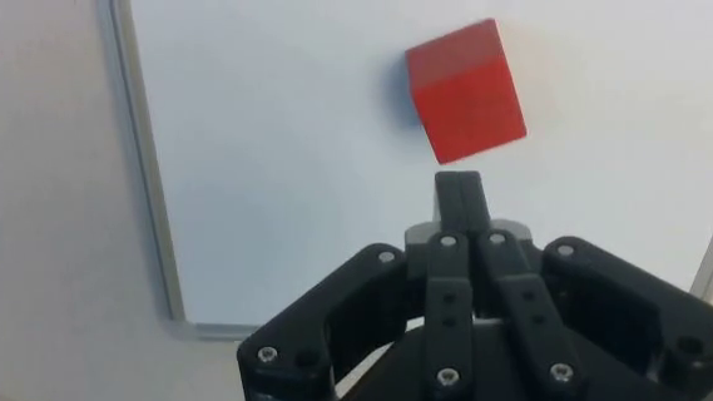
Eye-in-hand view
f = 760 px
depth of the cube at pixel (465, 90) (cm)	37.9
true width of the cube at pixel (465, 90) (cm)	4.9
